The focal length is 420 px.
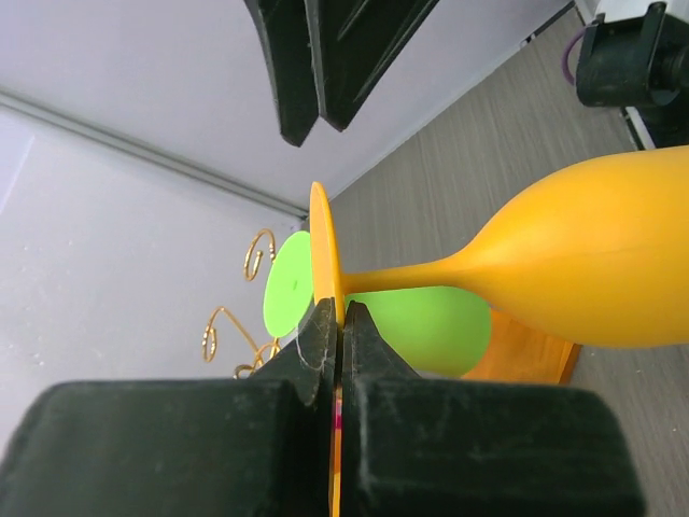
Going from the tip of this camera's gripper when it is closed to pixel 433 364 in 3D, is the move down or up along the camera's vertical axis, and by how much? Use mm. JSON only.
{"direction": "down", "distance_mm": 64}

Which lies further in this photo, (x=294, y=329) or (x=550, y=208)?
(x=294, y=329)

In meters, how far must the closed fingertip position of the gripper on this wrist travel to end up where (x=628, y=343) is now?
0.106

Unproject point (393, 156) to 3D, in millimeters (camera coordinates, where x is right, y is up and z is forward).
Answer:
(95, 203, 826)

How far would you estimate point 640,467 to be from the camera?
0.386m

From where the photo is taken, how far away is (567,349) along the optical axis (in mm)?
447

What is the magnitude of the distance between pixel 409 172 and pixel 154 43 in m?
0.481

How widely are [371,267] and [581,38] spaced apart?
470mm

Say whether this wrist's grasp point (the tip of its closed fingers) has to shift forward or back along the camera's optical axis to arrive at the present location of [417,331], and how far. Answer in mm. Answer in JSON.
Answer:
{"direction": "forward", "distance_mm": 162}

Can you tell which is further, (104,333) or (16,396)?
(104,333)

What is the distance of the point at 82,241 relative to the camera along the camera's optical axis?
761 millimetres

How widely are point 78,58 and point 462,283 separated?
0.815 m

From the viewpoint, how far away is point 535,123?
1.900 feet

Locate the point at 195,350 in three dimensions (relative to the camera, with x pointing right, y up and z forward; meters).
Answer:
(-0.290, -0.175, 0.817)

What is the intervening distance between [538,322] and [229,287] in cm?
82.1

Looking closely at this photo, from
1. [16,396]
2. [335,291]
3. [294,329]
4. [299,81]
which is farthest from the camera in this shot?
[16,396]

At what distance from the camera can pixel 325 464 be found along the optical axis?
0.207 ft

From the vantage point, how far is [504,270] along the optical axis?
0.151m

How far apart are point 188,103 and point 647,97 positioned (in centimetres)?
72.0

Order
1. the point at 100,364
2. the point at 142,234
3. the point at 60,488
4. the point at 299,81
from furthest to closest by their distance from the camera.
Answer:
the point at 142,234 > the point at 100,364 > the point at 299,81 > the point at 60,488

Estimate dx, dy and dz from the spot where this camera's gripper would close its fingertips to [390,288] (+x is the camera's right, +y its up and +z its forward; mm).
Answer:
(19, 7, 4)

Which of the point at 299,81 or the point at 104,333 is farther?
the point at 104,333

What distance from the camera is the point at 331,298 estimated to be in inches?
5.40

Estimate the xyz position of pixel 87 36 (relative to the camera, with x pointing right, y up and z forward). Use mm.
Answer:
(-412, 359, 667)

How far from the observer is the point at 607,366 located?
428 mm

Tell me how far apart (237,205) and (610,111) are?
76.6 cm

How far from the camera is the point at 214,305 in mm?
875
